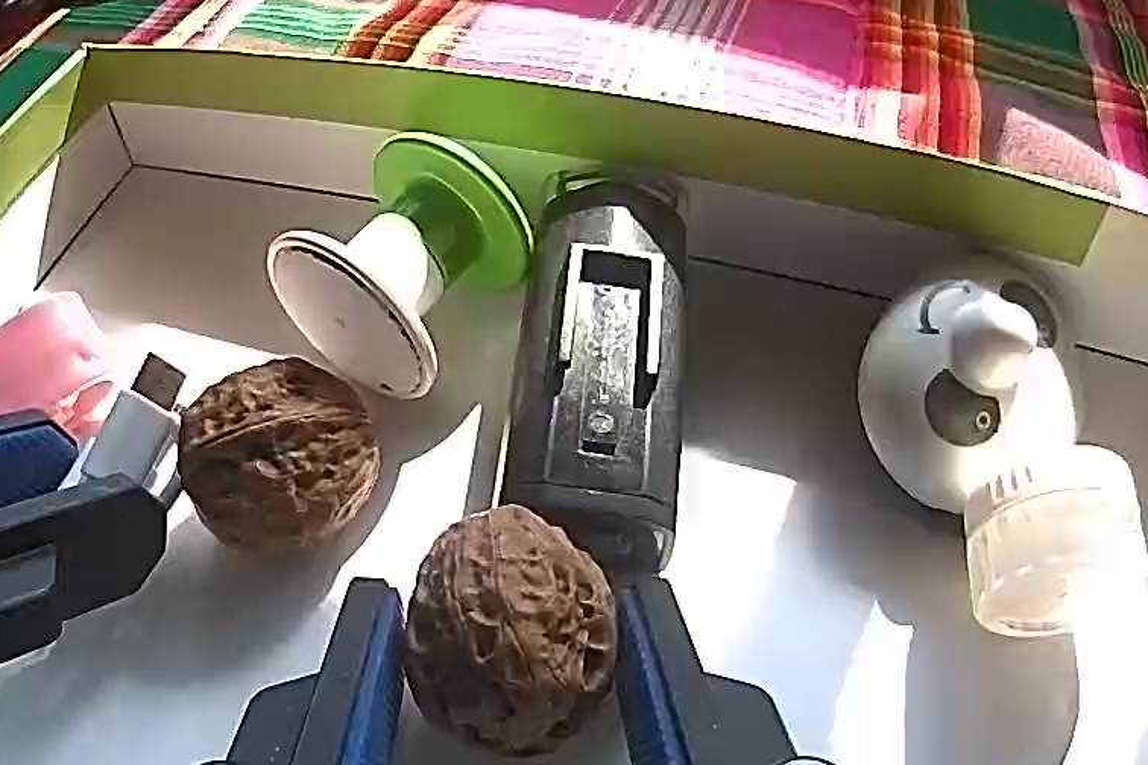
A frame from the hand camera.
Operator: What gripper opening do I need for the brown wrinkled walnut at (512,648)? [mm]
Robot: 26
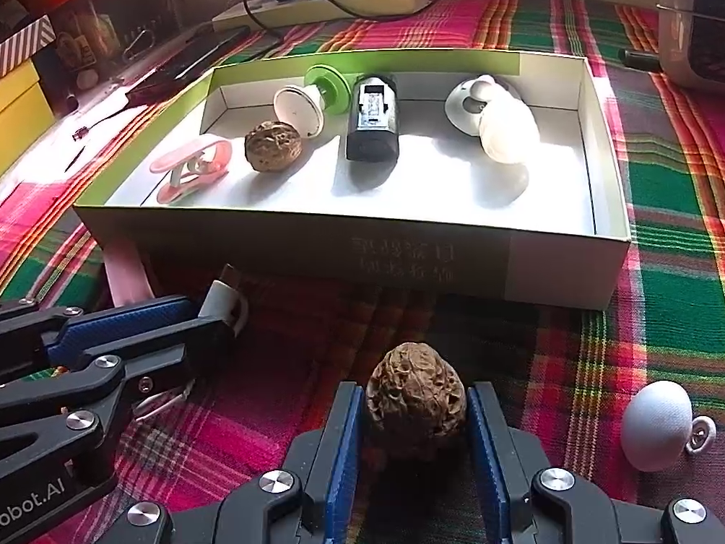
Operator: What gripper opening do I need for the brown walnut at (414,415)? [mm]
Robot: 26
